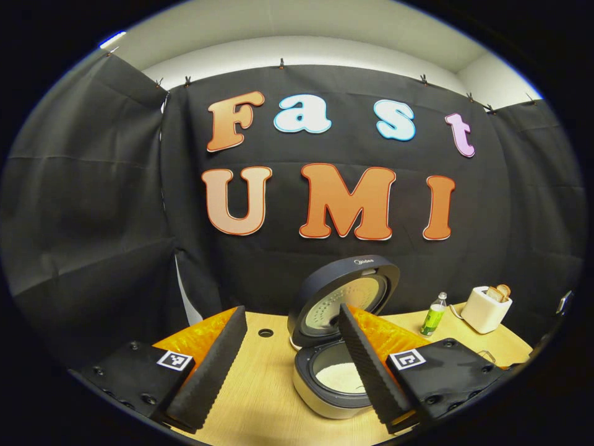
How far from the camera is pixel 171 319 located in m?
0.759

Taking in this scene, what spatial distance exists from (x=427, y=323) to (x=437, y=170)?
2.237 feet

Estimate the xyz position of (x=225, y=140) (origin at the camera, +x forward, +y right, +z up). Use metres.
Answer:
(0.771, -0.314, 0.421)

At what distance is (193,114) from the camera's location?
30.45 inches

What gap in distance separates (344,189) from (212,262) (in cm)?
75.7

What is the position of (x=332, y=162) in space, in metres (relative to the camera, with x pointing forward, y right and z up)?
(0.721, 0.138, 0.263)

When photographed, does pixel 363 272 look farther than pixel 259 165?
No

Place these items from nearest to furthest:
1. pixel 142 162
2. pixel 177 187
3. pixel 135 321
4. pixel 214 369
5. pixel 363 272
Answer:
pixel 214 369, pixel 363 272, pixel 135 321, pixel 142 162, pixel 177 187

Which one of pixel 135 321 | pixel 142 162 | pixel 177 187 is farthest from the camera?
pixel 177 187

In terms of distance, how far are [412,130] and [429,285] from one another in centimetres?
77.4

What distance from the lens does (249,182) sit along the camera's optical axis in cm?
78.2

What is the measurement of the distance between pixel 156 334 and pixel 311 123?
4.248 feet

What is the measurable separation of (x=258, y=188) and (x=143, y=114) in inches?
30.43

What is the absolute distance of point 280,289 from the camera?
83.7 cm

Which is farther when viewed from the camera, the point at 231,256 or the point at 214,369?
the point at 231,256

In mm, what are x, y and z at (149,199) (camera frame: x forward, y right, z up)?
(724, -679, 126)

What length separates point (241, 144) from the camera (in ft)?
2.517

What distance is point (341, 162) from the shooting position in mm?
716

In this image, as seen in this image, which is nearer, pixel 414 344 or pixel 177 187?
pixel 414 344

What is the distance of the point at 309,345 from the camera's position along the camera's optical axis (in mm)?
372

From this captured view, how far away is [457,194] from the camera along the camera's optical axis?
0.641 metres

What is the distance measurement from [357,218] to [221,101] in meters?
0.887

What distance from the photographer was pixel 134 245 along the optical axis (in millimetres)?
605
